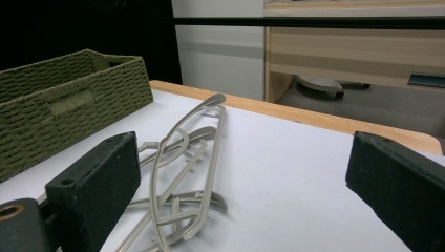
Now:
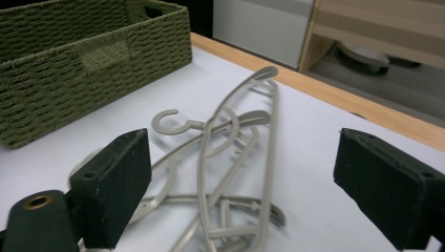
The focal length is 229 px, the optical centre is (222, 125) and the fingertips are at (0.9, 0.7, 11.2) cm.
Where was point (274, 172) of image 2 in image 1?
[220, 172]
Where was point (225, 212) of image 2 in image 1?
[175, 208]
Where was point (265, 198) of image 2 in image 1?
[206, 188]
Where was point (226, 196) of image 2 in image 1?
[175, 195]
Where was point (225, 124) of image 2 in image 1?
[177, 142]
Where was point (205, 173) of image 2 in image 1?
[157, 180]
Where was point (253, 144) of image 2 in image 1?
[200, 153]
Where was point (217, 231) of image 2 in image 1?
[164, 218]
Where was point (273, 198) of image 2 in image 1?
[216, 189]
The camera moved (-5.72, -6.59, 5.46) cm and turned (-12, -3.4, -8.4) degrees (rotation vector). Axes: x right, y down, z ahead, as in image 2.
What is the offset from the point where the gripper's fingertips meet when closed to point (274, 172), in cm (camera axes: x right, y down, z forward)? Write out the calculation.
Match in image 1: (220, 172)
Lens distortion: small
Corrected for the turn = (220, 172) rotated by (12, 3.4, 8.4) degrees = (230, 124)
Parallax in y = 124 - 172 = -48 px
Pixels from centre = 124 - 125 = -1 px
Depth = (focal length × move down - pixels from centre × move ahead) / parallax = (229 × (-6.59) - (-1) × 5.46) / (-48) = (-1509.11 - (-5.46)) / (-48) = -1503.65 / (-48) = 31.3 cm
Right of the camera = (x - centre x) × depth / focal length = (274 - 222) × 31.3 / 229 = 7.1 cm
Down from the camera = (y - centre y) × depth / focal length = (172 - 125) × 31.3 / 229 = 6.4 cm
From the fingertips = (right, down, depth) - fingertips = (7.1, 6.4, 31.3) - (0.9, 0.7, 11.2) = (6.2, 5.7, 20.1) cm
Between the fingers? no
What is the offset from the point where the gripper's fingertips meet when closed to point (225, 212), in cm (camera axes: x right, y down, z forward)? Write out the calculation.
Match in image 1: (175, 208)
Lens distortion: small
Corrected for the turn = (175, 208) rotated by (12, 3.4, 8.4) degrees = (183, 150)
Parallax in y = 150 - 212 = -62 px
Pixels from centre = 150 - 125 = 25 px
Depth = (focal length × move down - pixels from centre × move ahead) / parallax = (229 × (-6.59) - 25 × 5.46) / (-62) = (-1509.11 - 136.5) / (-62) = -1645.61 / (-62) = 26.5 cm
Right of the camera = (x - centre x) × depth / focal length = (225 - 222) × 26.5 / 229 = 0.3 cm
Down from the camera = (y - centre y) × depth / focal length = (212 - 125) × 26.5 / 229 = 10.1 cm
From the fingertips = (right, down, depth) - fingertips = (0.3, 10.1, 26.5) - (0.9, 0.7, 11.2) = (-0.6, 9.4, 15.3) cm
Between the fingers? no
